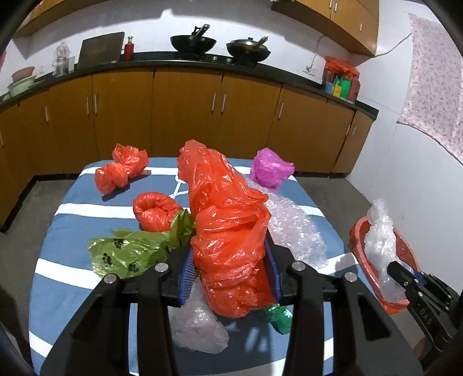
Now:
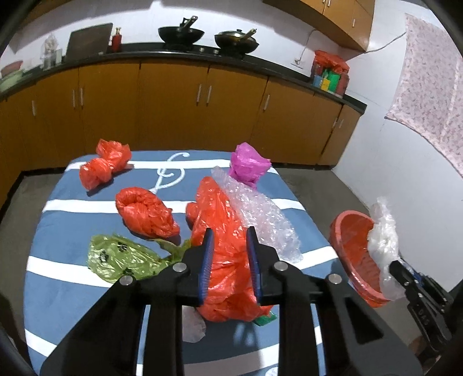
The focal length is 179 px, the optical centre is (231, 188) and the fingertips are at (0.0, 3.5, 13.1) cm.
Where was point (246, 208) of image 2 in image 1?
[273, 212]
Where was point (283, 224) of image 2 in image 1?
[309, 228]
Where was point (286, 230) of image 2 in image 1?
[313, 234]
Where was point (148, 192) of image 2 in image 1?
[167, 197]
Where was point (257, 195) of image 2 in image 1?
[282, 200]
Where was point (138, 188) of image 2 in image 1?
[157, 193]
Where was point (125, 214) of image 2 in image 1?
[143, 219]
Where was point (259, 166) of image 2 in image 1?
[282, 170]
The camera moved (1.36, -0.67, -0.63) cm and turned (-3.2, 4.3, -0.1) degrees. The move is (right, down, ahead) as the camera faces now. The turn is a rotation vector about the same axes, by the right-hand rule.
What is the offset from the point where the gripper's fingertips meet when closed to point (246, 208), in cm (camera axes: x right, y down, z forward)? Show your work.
Match in image 1: (273, 212)
Lens distortion: too large to triangulate
Estimated depth ≈ 19.6 cm
Right of the camera = (x − centre x) × depth ÷ focal length = (246 − 231) × 19.6 ÷ 179 = 1.6 cm
Down from the camera = (y − centre y) × depth ÷ focal length = (208 − 188) × 19.6 ÷ 179 = 2.2 cm
Offset = (right, down, depth) − fingertips = (1.6, 2.2, 19.6) − (0.0, 3.5, 13.1) = (1.6, -1.3, 6.5) cm
If I closed now, would that point be between the fingertips? no
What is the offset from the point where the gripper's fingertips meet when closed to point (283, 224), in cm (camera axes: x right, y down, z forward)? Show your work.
Match in image 1: (309, 228)
Lens distortion: too large to triangulate
Estimated depth ≈ 18.6 cm
Right of the camera ≈ 5.7 cm
Down from the camera ≈ 4.0 cm
Offset = (right, down, depth) − fingertips = (5.7, 4.0, 18.6) − (0.0, 3.5, 13.1) = (5.7, 0.5, 5.5) cm
If I closed now, would that point be between the fingertips? no
